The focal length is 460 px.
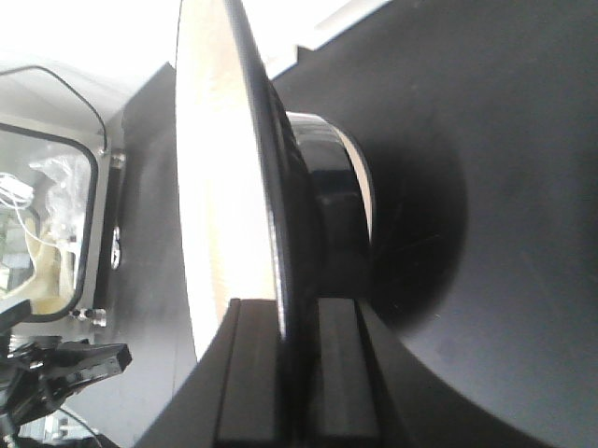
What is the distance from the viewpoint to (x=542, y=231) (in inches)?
11.63

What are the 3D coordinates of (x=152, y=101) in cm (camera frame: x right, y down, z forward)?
(-30.0, -22.2, 95.0)

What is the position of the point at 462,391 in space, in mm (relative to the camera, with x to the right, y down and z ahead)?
(112, 125, 320)

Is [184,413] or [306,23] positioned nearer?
[184,413]

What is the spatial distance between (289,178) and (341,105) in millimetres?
387

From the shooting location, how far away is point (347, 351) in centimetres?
9.0

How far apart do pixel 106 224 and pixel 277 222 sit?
967mm

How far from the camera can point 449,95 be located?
37.2 centimetres

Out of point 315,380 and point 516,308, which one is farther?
point 516,308

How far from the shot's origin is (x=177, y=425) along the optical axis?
0.069 m

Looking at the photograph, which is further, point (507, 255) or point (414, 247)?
point (414, 247)

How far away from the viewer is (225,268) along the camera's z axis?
0.261m

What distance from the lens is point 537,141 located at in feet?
1.014

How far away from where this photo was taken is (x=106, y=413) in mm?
882

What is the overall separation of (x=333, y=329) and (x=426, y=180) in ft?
0.985

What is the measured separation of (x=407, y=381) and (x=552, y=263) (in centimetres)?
25.2

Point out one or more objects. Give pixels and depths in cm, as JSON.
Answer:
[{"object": "held plate", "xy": [219, 177], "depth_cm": 25.8}]

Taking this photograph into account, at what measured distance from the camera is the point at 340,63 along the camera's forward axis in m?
0.493
